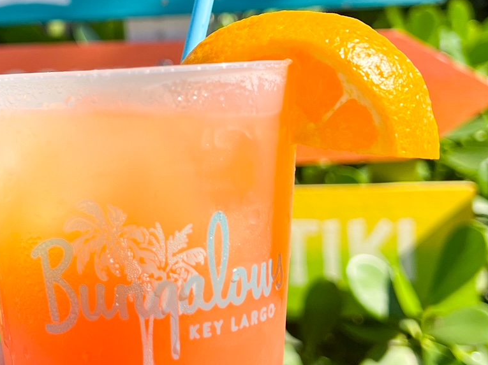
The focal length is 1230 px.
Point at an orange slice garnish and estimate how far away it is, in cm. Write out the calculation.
Location: (338, 84)
Edges: (222, 27), (438, 140)
Span in the image = sqrt((438 - 222)^2 + (140 - 27)^2) = 244 px
Actual span: about 6.6 cm
Depth = focal length * actual span / span in the image = 1230 * 6.6 / 244 = 33.3 cm
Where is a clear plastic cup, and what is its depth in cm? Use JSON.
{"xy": [133, 258], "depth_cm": 32.2}
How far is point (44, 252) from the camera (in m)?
0.328
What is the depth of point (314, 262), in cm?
51.0
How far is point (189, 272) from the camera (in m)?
0.325
